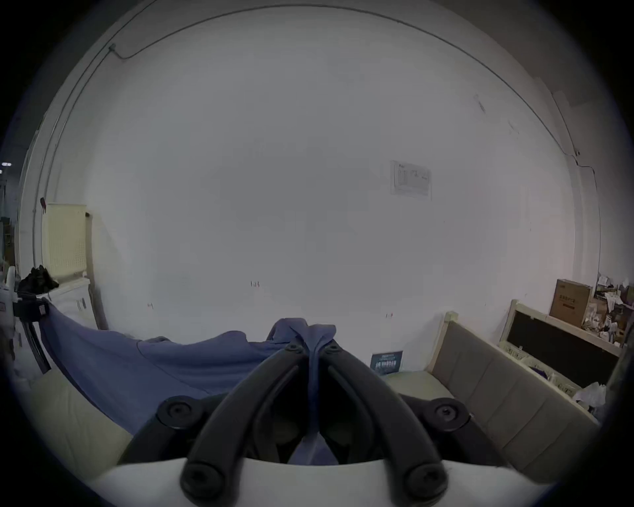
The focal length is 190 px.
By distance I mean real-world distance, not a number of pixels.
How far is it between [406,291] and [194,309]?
100.9cm

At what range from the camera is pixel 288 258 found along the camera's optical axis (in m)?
0.753

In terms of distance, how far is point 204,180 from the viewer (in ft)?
2.271

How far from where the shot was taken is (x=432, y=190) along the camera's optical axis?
76.4 cm

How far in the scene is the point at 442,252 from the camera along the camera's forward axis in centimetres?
79.8

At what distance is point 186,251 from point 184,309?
0.288 m

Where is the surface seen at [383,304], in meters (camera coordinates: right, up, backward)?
(0.302, -0.230, -0.803)

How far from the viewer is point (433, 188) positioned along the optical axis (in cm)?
76.3

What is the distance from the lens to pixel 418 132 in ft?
2.387

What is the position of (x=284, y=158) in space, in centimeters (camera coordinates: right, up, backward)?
(-13.7, 39.8, -70.9)

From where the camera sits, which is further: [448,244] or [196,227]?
[448,244]

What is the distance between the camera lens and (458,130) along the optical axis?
28.94 inches

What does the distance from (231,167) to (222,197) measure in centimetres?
13.7

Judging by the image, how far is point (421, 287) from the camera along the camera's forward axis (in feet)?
2.650

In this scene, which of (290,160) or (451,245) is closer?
(290,160)

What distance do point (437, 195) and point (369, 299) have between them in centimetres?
60.4

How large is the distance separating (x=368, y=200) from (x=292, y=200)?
1.034 feet

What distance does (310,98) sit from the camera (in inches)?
26.79

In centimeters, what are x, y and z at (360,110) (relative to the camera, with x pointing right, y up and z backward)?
(20.5, 67.8, -70.1)

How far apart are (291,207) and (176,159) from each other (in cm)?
64.3
